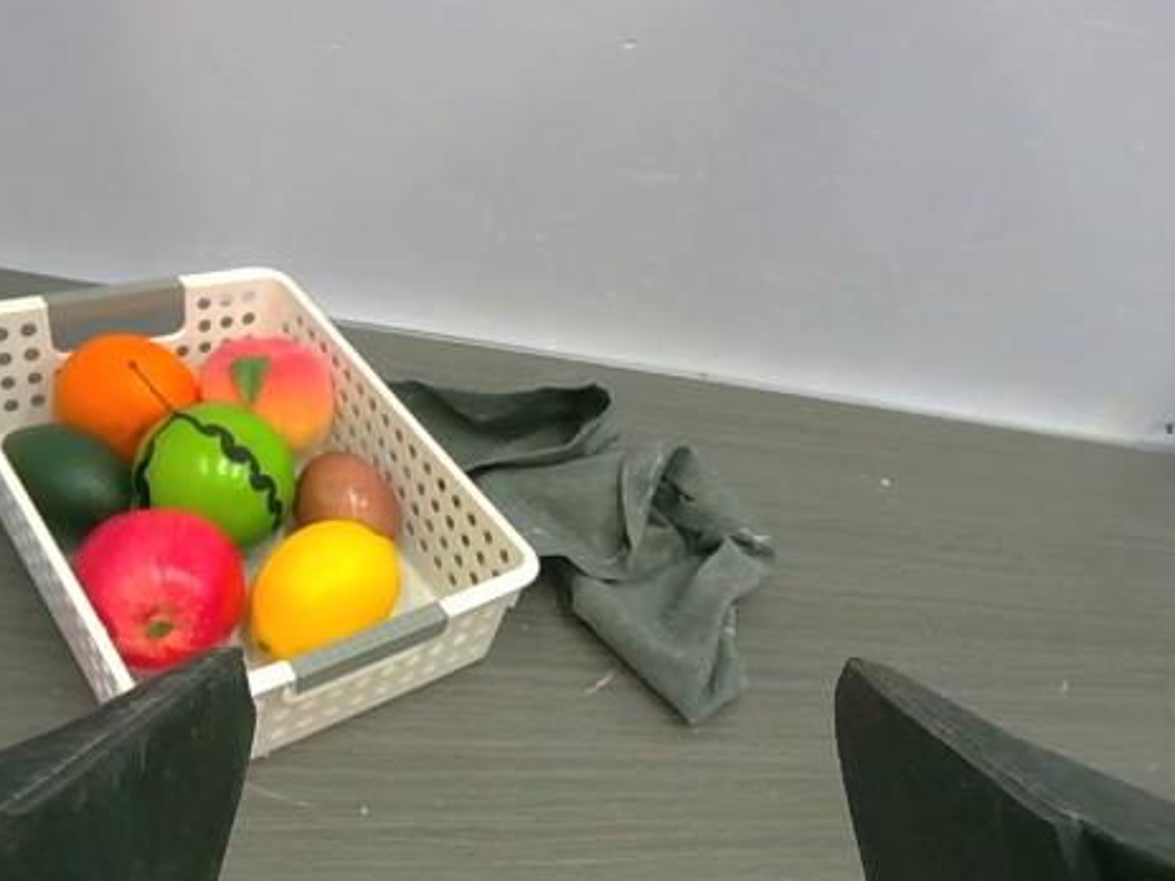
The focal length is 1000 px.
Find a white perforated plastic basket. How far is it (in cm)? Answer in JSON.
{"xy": [1, 351], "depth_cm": 54.5}
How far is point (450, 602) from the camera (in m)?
0.472
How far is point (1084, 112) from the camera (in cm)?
74.1
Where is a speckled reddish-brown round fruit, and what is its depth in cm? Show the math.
Location: (343, 486)
Opposite edges: (297, 484), (397, 500)
Apparent size = sqrt((397 - 297)**2 + (500 - 484)**2) = 101 px
Physical size ~ 5.6 cm
Depth = focal length * physical size / apparent size = 1000 * 5.6 / 101 = 55.4 cm
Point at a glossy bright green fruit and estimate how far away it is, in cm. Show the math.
Location: (214, 460)
Opposite edges: (145, 439), (294, 497)
Apparent size = sqrt((294 - 145)**2 + (497 - 439)**2) = 160 px
Physical size ~ 8.0 cm
Depth = focal length * physical size / apparent size = 1000 * 8.0 / 160 = 50.0 cm
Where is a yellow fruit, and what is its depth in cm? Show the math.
Location: (328, 582)
Opposite edges: (250, 612), (396, 553)
Apparent size = sqrt((396 - 250)**2 + (612 - 553)**2) = 157 px
Physical size ~ 7.9 cm
Depth = focal length * physical size / apparent size = 1000 * 7.9 / 157 = 50.3 cm
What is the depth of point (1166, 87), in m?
0.735
